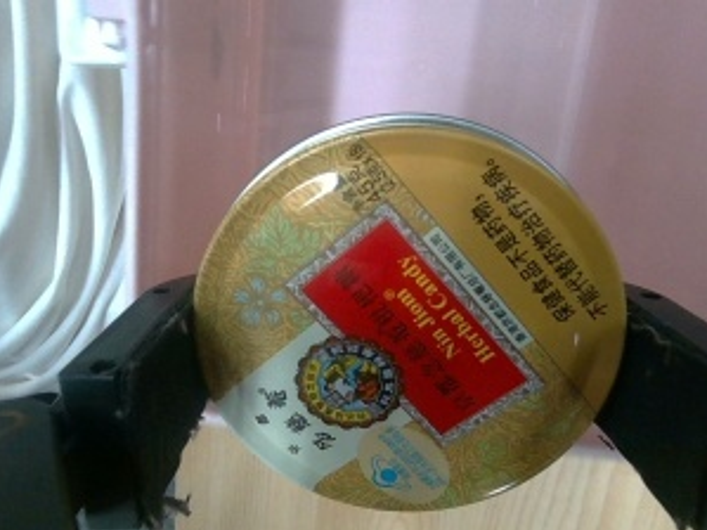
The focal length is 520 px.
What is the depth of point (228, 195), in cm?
24.8
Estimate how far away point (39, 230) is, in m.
0.261
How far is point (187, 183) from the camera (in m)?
0.247
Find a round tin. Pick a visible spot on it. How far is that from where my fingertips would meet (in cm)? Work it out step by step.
Where the fingertips would meet: at (385, 313), depth ≈ 11.2 cm
Round tin: at (410, 287), depth ≈ 7.9 cm
Ahead = object depth - fingertip depth = 7.9 - 11.2 = -3.3 cm
Right of the fingertips ≈ 0.1 cm
Down from the fingertips ≈ -0.6 cm
Total distance = sqrt(ahead^2 + right^2 + down^2) = sqrt((-3.3)^2 + 0.1^2 + (-0.6)^2) = 3.4 cm
